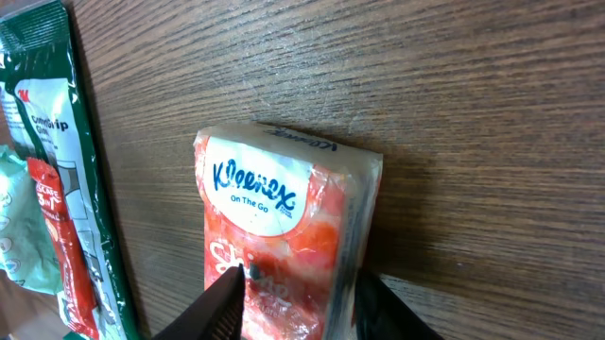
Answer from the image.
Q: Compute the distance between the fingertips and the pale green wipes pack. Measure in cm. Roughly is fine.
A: 25 cm
